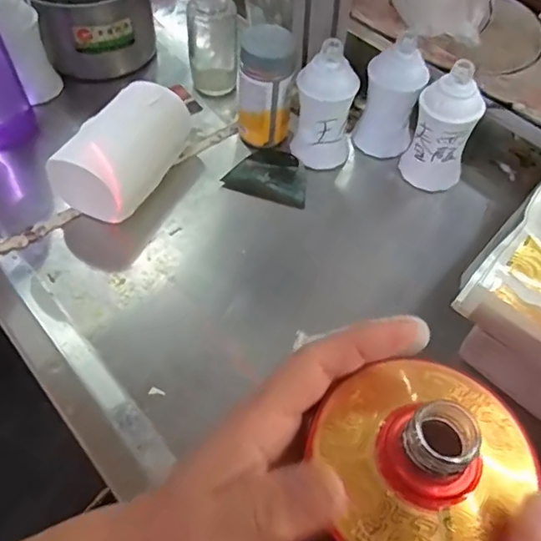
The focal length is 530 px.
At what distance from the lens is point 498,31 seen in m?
0.62

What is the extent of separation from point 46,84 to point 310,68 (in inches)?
11.96

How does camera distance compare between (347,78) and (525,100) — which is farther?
(525,100)

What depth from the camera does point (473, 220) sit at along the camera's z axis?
522 millimetres

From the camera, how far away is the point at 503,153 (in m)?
0.54

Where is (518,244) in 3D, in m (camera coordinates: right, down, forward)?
(0.185, -0.020, 0.395)

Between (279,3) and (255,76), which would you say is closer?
(255,76)

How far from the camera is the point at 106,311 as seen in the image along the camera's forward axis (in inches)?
17.21

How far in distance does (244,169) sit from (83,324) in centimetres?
21.5

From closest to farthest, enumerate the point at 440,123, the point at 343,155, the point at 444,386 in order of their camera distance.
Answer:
the point at 444,386 → the point at 440,123 → the point at 343,155

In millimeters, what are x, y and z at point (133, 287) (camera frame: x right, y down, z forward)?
(-115, 14, 449)

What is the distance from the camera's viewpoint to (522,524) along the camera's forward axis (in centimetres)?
18.1

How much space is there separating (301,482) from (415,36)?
0.41 meters

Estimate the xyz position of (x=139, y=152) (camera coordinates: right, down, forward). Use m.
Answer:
(-0.120, -0.108, 0.487)

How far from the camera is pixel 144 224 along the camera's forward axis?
1.672ft

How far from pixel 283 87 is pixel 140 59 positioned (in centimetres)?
22.5

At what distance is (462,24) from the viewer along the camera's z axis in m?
0.39

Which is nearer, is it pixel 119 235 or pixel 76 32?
pixel 119 235

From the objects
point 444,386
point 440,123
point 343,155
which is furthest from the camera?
point 343,155

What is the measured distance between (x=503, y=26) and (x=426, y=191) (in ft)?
0.87

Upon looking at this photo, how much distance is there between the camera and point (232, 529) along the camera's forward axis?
0.18 metres

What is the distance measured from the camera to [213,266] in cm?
55.3

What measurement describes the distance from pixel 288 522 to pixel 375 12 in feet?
2.14
